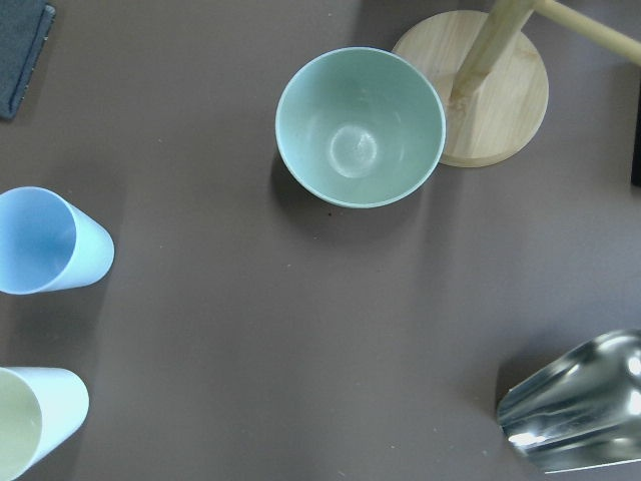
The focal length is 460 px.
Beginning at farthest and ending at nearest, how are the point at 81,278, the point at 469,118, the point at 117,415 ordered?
the point at 469,118
the point at 117,415
the point at 81,278

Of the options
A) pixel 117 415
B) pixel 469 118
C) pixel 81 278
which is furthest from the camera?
pixel 469 118

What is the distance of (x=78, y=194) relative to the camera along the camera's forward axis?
0.416 m

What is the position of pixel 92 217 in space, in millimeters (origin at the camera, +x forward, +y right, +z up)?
(413, -204, 19)

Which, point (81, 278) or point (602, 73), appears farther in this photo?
point (602, 73)

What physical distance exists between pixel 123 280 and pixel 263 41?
25.5cm

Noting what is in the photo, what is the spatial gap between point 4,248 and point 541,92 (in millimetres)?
468

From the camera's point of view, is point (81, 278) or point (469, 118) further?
point (469, 118)

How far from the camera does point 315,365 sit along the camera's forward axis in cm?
39.1

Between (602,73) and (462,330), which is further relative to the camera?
(602,73)

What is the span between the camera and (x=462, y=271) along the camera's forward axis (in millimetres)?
404

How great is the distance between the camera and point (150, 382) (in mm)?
389

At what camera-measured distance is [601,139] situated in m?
0.424

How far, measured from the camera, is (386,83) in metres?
0.396

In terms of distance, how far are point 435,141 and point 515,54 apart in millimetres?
138

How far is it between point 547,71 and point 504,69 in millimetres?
48

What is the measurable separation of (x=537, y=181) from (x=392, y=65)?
6.61 inches

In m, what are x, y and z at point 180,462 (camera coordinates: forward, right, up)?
(0.378, -0.115, -0.183)

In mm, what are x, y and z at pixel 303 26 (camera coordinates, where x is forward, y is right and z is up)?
(443, -17, 203)

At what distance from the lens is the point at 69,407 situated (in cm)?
34.8

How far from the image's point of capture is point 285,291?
40.1cm

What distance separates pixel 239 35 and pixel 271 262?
22.0cm

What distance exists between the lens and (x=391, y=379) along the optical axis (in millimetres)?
389
